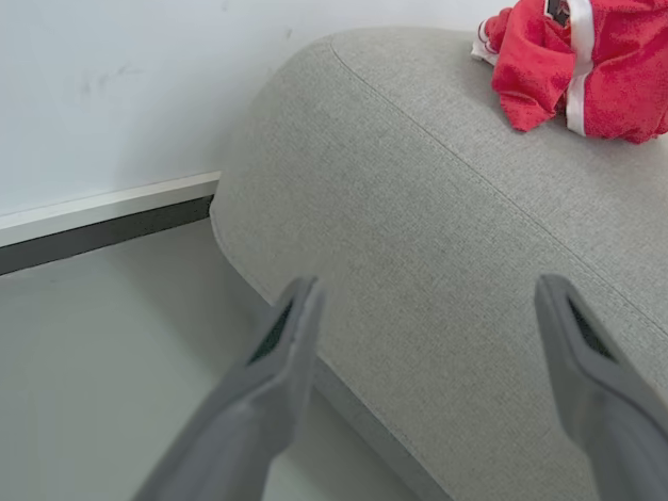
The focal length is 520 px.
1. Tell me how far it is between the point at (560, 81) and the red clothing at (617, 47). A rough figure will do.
54 mm
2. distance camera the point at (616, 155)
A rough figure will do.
405 mm
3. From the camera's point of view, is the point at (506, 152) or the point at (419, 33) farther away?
the point at (419, 33)
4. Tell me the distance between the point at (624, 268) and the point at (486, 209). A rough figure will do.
102 mm
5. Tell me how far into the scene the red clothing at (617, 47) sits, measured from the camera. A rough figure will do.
377 mm
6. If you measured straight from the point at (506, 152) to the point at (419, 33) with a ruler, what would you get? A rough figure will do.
171 mm
